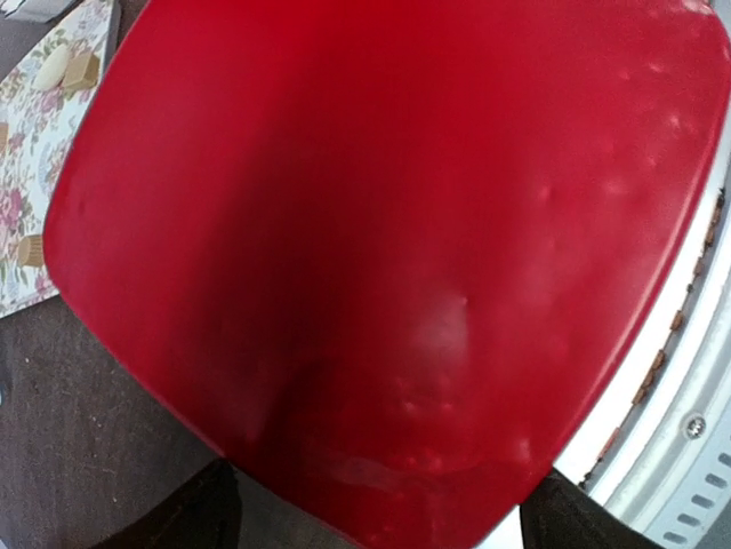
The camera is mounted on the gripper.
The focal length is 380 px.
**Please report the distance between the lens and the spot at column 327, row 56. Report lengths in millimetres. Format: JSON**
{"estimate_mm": 81}

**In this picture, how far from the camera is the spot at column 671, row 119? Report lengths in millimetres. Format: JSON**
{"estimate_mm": 62}

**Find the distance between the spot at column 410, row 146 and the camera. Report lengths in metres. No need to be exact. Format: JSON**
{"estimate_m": 0.08}

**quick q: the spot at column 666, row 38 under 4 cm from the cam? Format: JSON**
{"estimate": false}

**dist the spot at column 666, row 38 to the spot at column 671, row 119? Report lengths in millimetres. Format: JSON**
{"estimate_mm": 22}

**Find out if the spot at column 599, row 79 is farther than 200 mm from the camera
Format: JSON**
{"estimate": false}

